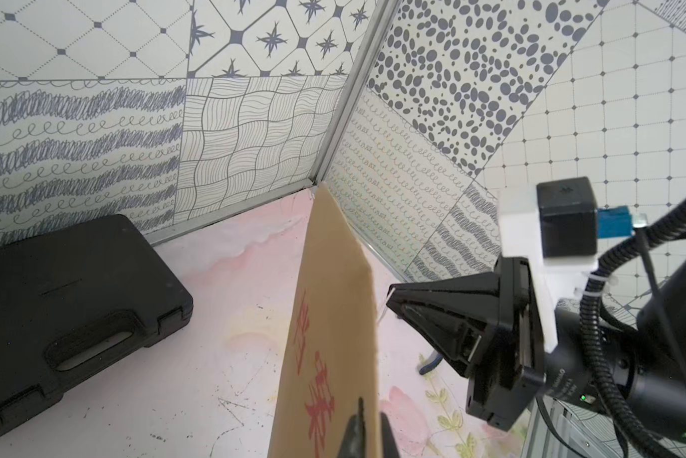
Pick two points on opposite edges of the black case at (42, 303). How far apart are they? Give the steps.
True size ≈ 18.6 cm
Opposite edges: (9, 245), (86, 378)
Apparent size = √((86 − 9)² + (378 − 245)²) = 154 px
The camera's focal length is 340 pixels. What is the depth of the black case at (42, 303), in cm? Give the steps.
Distance = focal length × true size / apparent size = 340 × 18.6 / 154 = 41.1 cm
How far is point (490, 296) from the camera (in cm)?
23.0
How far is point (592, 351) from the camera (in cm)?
20.6
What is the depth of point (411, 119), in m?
0.74
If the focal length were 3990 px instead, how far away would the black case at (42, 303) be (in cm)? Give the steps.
Distance = focal length × true size / apparent size = 3990 × 18.6 / 154 = 481.9 cm
